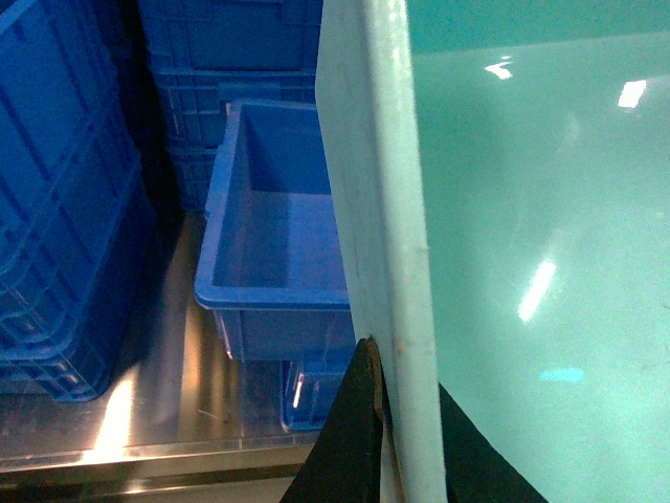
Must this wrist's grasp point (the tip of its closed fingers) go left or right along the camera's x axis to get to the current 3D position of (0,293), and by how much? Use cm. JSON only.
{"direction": "left", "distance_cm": 35.8}

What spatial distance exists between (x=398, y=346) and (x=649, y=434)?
15.3 cm

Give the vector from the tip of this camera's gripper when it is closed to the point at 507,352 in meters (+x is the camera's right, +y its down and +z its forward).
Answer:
(0.050, 0.010, 0.055)

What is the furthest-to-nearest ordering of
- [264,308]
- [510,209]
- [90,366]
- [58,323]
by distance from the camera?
[90,366]
[58,323]
[264,308]
[510,209]

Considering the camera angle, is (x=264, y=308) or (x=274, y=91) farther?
(x=274, y=91)

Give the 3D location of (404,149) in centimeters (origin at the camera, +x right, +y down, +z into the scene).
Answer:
(0.8, -1.5, 5.5)

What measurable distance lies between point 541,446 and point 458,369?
41mm

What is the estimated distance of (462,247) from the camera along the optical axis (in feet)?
0.513

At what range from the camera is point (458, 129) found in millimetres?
161

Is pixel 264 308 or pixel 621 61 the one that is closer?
pixel 621 61

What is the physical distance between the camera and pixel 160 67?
0.661m

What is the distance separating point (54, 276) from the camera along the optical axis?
51.3 cm

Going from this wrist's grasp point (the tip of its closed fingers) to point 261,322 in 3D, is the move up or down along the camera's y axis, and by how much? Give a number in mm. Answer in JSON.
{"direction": "down", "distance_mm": 40}

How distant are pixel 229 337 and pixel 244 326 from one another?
31 mm

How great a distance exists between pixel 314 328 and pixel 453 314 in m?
0.318

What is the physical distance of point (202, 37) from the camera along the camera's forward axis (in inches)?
25.36

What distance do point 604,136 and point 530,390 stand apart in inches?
4.17

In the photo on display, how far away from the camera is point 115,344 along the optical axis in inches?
27.34

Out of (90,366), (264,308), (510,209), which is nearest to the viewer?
(510,209)

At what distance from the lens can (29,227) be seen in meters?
0.463

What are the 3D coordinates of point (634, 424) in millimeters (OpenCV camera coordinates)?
(108, 61, 158)

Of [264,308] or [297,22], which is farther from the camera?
[297,22]

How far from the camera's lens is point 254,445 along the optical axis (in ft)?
2.126

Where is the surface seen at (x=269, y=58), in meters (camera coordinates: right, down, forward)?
(-0.123, -0.332, 0.686)

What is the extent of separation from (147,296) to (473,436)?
31.66 inches

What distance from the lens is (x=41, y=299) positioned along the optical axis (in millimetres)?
486

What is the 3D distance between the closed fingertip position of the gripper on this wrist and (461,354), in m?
0.061
